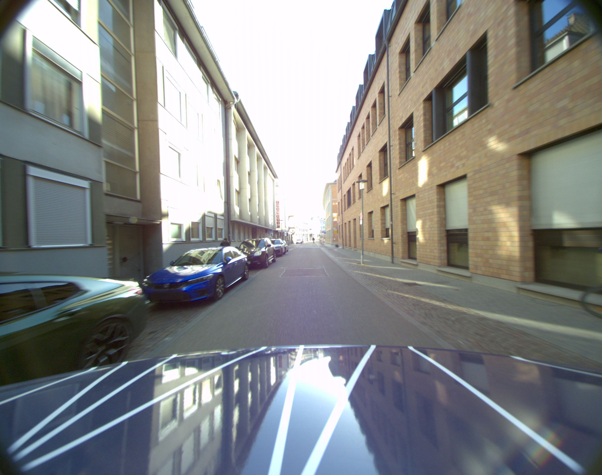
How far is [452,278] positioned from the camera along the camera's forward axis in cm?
743

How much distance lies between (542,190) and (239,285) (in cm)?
902

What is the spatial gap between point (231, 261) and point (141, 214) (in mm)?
4137

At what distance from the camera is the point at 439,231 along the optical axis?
810 cm

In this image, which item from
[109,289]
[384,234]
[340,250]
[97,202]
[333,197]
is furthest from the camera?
[333,197]

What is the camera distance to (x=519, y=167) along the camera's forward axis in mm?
5111

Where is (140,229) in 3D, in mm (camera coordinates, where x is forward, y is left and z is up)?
(7960, 6104, 411)

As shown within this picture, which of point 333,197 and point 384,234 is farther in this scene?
point 333,197

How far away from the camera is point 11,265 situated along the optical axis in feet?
13.0

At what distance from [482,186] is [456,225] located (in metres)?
1.80

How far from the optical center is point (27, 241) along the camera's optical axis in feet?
13.8

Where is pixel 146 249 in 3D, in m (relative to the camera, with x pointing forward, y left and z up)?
(8.00, 5.89, -0.38)

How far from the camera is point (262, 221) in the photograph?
26.2 meters

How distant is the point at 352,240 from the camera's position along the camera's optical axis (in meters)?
23.9

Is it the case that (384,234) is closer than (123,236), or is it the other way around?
(123,236)

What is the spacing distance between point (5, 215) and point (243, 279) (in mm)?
5640

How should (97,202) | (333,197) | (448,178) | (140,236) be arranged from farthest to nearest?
(333,197) → (140,236) → (448,178) → (97,202)

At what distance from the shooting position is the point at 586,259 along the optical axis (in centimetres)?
436

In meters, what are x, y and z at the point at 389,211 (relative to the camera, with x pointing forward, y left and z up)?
(12.53, -5.18, 1.66)

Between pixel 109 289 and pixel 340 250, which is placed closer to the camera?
pixel 109 289

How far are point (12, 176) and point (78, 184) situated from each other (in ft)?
3.91

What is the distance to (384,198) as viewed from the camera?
13.3m

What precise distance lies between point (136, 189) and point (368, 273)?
10059mm
